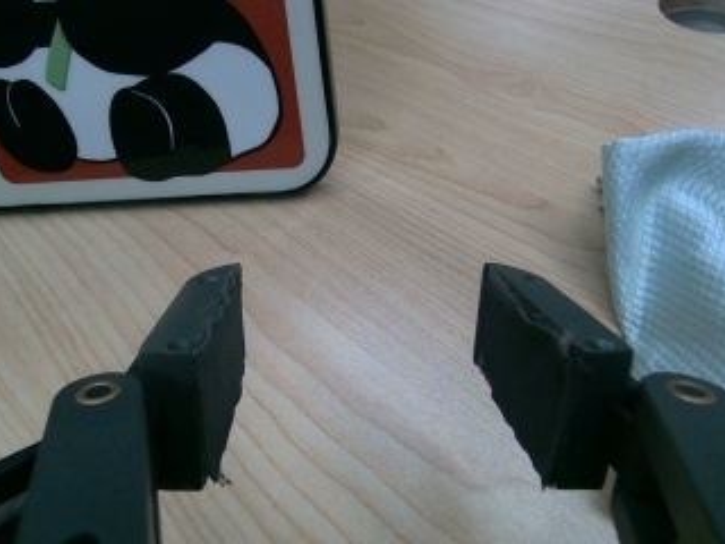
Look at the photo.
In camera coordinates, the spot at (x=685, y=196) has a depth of 0.169 m.
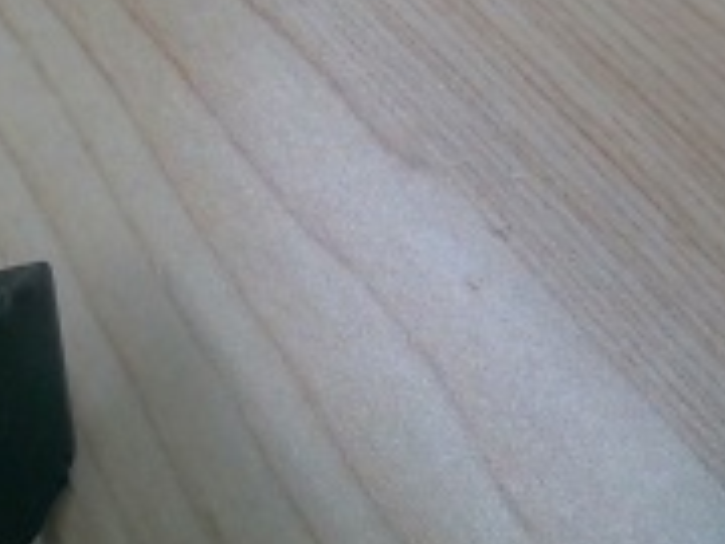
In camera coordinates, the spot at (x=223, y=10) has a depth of 0.124 m.
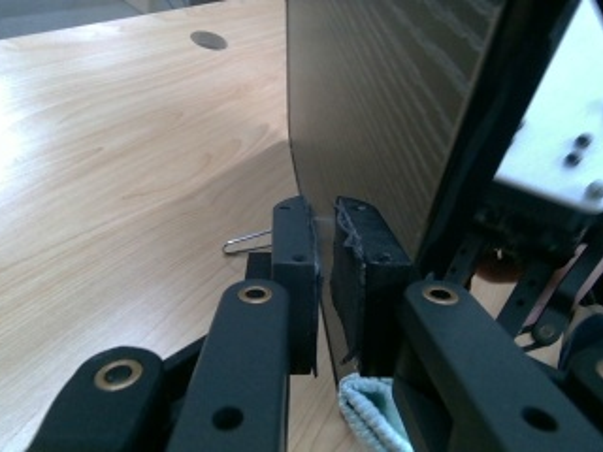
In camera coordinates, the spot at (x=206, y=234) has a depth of 0.322 m.
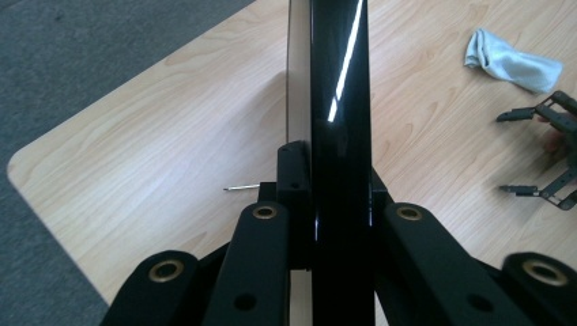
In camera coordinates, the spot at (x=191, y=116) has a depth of 0.351 m.
